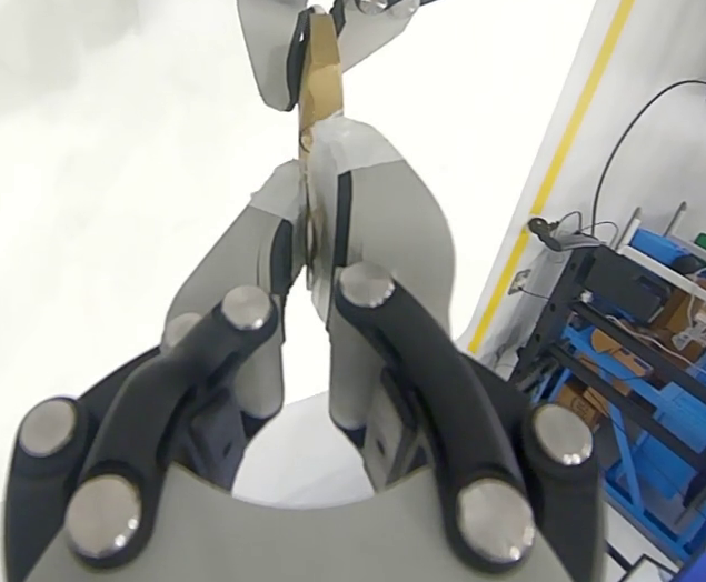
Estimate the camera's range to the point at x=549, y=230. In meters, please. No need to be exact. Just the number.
2.2
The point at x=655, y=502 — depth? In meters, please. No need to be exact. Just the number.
2.9
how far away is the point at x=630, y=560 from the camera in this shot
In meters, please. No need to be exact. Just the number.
2.9
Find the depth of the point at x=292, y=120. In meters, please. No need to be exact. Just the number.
0.4
